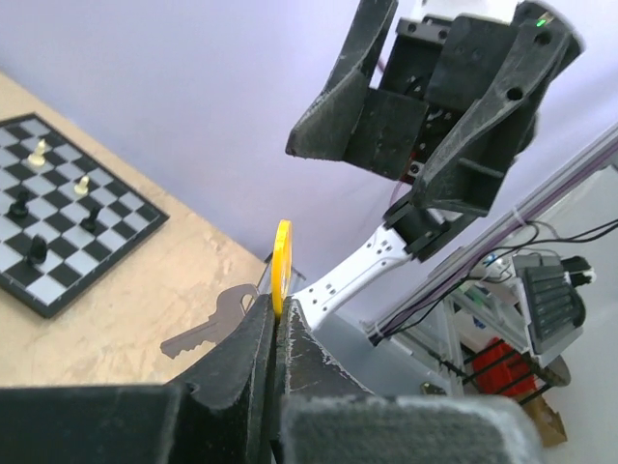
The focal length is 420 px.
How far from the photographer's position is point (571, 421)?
2.44 meters

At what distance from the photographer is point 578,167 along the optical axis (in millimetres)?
703

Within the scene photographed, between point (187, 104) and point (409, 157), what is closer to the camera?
point (409, 157)

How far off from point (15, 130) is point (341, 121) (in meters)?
0.71

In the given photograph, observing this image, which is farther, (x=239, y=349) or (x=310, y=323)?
(x=310, y=323)

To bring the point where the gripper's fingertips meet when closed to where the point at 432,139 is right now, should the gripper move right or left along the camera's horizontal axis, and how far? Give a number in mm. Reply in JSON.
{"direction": "right", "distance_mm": 87}

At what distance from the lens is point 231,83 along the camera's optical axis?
77.7 centimetres

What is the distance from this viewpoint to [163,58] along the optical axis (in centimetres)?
77.7

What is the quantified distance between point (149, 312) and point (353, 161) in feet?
1.66

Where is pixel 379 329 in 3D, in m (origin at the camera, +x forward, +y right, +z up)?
(0.955, 0.162, -0.223)

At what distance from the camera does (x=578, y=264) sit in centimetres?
128.7

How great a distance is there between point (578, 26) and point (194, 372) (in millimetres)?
779

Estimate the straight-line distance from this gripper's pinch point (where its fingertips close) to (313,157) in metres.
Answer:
0.10

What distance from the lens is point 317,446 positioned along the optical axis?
0.100ft

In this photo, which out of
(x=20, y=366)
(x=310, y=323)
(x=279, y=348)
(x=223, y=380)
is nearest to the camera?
(x=223, y=380)

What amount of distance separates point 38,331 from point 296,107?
0.55m

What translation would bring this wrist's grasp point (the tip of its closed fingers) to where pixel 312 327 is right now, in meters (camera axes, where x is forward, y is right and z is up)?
(0.463, 0.015, -0.114)

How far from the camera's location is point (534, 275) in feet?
2.46

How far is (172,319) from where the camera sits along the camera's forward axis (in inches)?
26.41

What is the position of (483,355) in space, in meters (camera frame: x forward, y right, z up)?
(2.648, 1.110, -0.785)

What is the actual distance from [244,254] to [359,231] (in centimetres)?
25.2

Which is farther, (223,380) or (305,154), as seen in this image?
(305,154)

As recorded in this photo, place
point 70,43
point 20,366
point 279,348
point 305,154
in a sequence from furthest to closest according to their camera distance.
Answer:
point 70,43, point 20,366, point 305,154, point 279,348

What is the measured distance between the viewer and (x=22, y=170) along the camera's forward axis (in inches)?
25.79

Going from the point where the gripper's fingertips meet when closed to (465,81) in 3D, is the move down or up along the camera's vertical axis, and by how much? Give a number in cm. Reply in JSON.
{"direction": "up", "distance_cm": 11.1}

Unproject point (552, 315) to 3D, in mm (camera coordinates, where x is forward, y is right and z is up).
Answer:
(784, 459, -157)

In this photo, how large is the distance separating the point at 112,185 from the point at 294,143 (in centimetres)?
66.5
